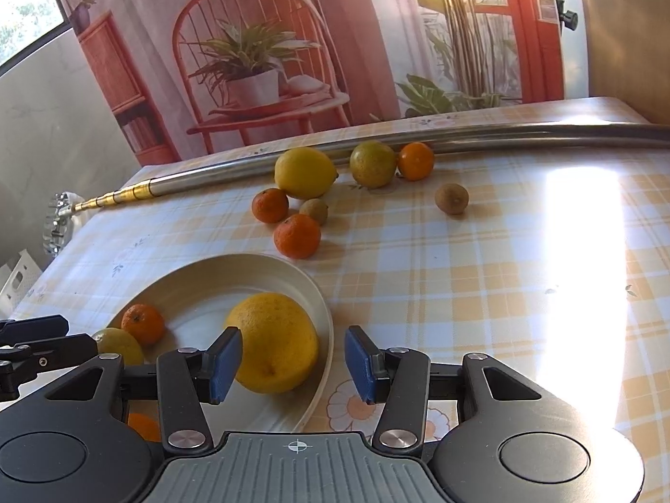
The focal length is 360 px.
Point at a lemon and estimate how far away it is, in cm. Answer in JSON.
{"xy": [111, 339], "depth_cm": 23.1}
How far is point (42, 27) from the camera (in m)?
1.062
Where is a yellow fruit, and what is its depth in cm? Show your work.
Position in the image: (279, 333)
Opposite edges: (263, 293), (283, 391)
Size in pixels = sqrt((283 - 263)^2 + (391 - 293)^2) = 100 px
Physical size ≈ 5.6 cm
Depth = focal length * physical size / size in pixels = 360 * 5.6 / 100 = 20.2 cm
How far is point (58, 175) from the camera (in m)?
1.229
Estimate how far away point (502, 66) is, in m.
0.584
